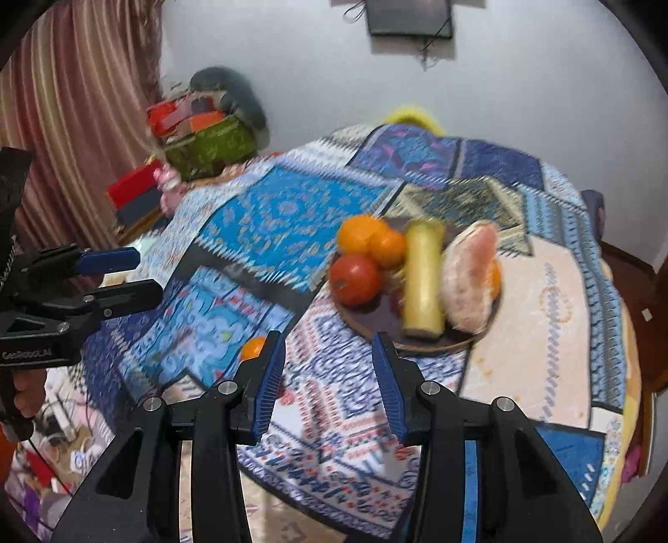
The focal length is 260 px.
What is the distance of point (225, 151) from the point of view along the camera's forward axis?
1313 millimetres

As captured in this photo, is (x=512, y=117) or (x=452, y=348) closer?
(x=452, y=348)

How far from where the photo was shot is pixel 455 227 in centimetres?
29.9

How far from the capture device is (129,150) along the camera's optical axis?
43.98 inches

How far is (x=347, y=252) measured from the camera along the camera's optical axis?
0.272 m

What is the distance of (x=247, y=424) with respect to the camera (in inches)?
2.52

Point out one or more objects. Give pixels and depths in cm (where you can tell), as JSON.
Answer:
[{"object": "loose orange", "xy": [252, 348]}, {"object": "plate", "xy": [367, 323], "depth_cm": 23.6}]

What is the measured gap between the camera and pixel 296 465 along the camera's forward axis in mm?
157

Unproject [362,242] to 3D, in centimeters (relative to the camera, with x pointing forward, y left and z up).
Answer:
(26.5, -3.7, 3.5)

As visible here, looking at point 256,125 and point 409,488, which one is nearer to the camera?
point 409,488

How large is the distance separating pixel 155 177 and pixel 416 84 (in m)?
1.237

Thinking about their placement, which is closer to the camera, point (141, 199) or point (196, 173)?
point (141, 199)

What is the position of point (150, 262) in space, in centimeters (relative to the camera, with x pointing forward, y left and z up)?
(36.6, 30.0, 2.6)

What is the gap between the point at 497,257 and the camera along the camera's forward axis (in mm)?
286

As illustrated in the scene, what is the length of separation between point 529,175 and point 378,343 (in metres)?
0.538

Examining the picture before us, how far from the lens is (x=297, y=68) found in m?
1.077

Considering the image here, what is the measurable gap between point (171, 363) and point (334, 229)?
255mm

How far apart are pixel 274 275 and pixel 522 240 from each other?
1.172ft
